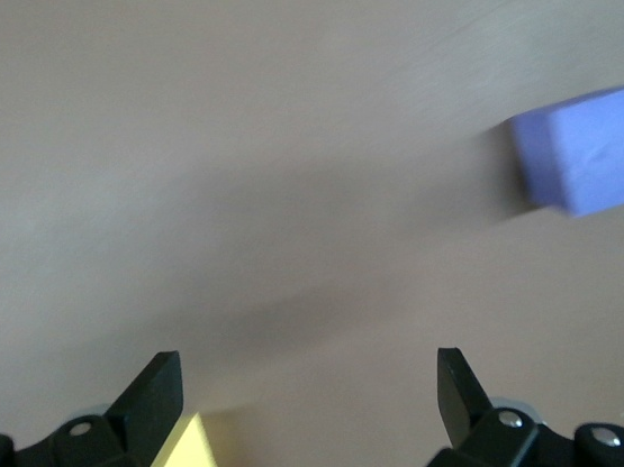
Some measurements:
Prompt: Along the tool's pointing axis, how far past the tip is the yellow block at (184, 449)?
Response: Around 0.126 m

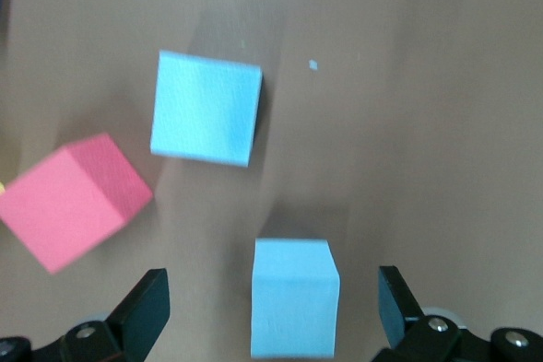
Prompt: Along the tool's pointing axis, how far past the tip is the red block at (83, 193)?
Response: Around 0.055 m

